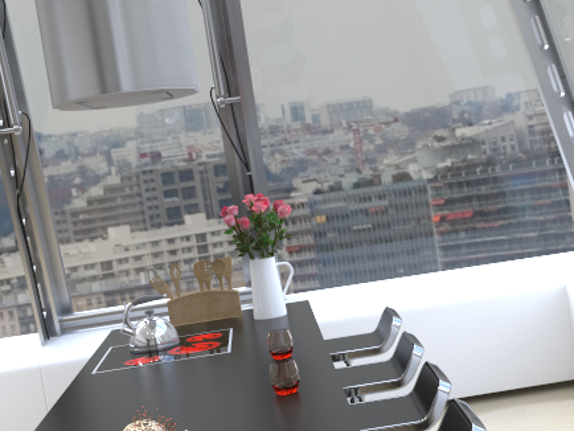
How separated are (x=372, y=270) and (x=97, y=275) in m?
1.67

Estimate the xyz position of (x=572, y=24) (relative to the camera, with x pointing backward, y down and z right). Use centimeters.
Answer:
(-631, -104, 155)

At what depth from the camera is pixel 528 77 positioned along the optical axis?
6.90 meters

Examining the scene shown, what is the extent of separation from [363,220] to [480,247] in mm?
771

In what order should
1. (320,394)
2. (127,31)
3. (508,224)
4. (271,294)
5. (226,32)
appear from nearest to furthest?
(320,394) → (127,31) → (271,294) → (226,32) → (508,224)

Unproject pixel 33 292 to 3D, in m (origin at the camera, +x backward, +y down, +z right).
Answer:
(-6.83, 0.44, -1.45)

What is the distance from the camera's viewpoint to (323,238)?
716cm

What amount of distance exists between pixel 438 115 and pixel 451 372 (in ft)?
4.98

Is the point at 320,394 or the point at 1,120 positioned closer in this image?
the point at 320,394

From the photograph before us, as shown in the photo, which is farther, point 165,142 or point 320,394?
point 165,142

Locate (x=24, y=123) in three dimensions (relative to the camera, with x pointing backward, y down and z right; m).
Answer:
(-6.77, -0.52, -1.48)

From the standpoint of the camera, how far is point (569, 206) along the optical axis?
7195 millimetres

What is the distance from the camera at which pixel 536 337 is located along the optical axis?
680 cm

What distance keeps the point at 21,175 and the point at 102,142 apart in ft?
1.63

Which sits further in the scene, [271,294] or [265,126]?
[265,126]

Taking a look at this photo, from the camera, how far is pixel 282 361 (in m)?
3.87

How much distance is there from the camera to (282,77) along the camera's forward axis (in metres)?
6.81

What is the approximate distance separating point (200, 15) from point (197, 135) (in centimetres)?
70

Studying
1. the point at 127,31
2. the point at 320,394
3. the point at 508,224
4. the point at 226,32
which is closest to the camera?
the point at 320,394

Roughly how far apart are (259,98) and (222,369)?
272 cm

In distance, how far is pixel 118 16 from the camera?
448 cm

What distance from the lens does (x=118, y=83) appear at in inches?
177

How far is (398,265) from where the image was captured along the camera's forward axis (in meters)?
7.25
